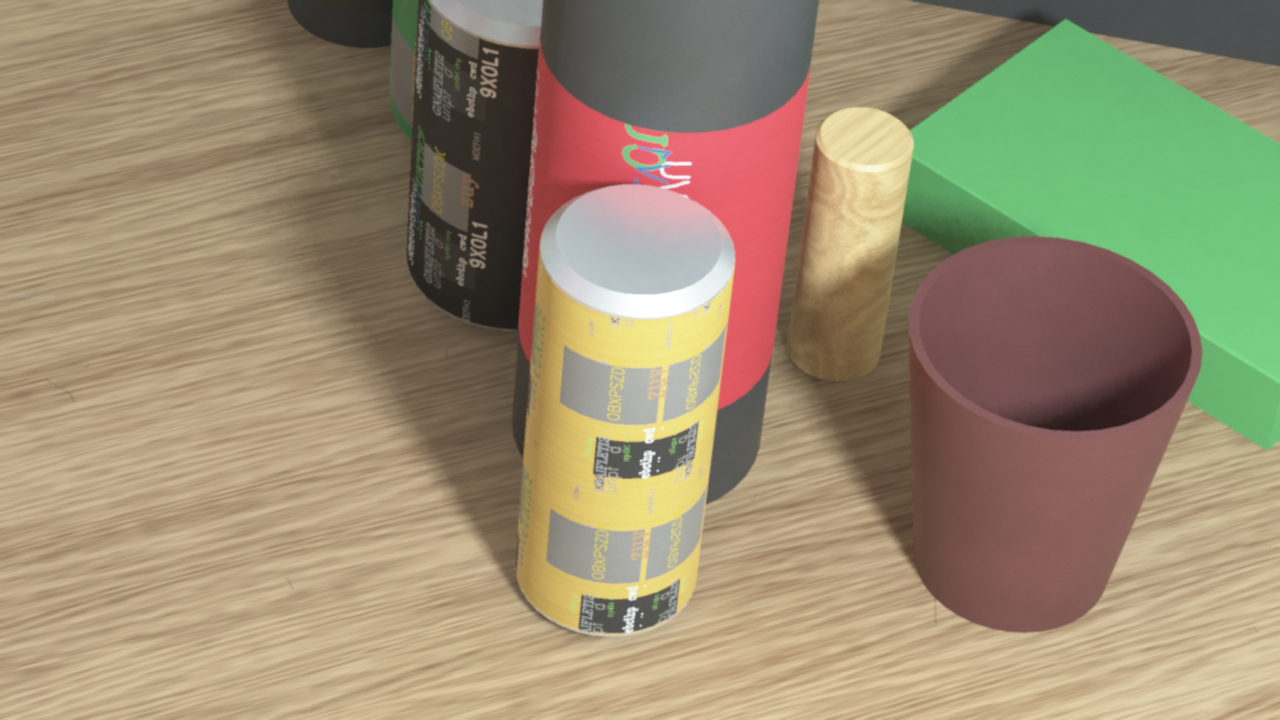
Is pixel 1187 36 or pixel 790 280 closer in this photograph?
pixel 790 280

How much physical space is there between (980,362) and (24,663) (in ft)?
0.952

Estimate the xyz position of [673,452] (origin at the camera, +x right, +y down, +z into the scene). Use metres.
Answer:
(0.009, 0.026, 1.130)

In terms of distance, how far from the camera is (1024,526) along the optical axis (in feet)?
3.789

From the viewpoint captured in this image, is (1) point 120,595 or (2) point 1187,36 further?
(2) point 1187,36

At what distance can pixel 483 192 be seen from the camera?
1.229 metres

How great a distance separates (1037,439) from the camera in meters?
1.124

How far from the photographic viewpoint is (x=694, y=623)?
1188mm

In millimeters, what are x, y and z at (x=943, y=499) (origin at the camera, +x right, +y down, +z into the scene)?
(86, 40, 1166)

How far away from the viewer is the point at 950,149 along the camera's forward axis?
4.283 feet

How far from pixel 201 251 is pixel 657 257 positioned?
0.771 ft

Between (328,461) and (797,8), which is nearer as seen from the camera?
(797,8)

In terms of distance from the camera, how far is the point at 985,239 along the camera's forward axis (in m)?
1.298

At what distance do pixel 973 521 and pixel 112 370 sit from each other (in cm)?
27.2

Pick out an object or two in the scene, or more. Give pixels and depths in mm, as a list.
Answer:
- cup [1045, 365]: 1205 mm

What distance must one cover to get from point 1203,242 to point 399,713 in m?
0.308

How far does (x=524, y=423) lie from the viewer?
122.2 cm

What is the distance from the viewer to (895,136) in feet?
3.989
